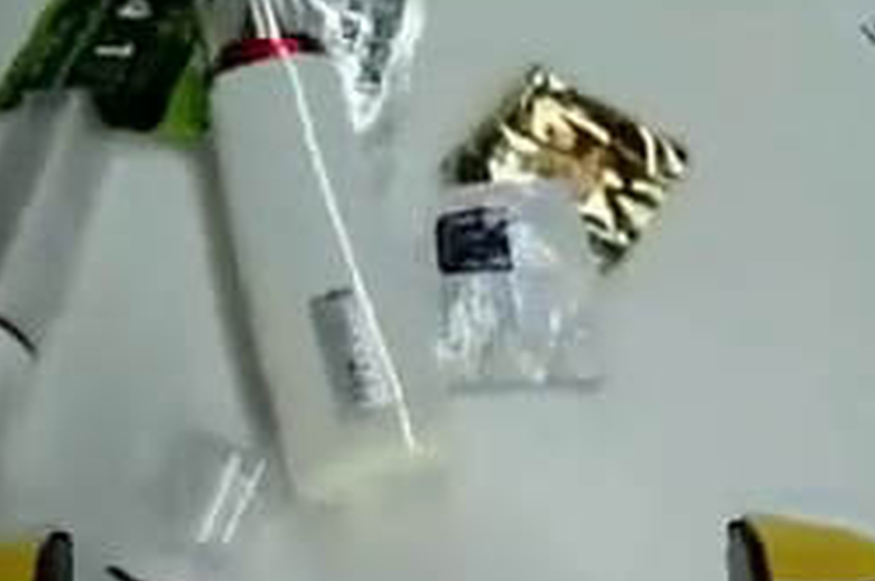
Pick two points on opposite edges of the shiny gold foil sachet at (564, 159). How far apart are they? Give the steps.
Actual span ≈ 6.5 cm
Edges: (488, 116), (655, 211)
Span in the image = √((655 - 488)² + (211 - 116)²) = 192 px
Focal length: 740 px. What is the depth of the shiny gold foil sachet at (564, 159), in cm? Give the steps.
Depth = focal length × actual span / span in the image = 740 × 6.5 / 192 = 25.1 cm
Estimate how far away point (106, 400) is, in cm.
19.7
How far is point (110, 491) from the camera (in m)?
0.18
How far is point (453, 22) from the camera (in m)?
0.28
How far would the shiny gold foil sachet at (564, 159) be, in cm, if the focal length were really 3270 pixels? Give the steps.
Depth = focal length × actual span / span in the image = 3270 × 6.5 / 192 = 110.7 cm
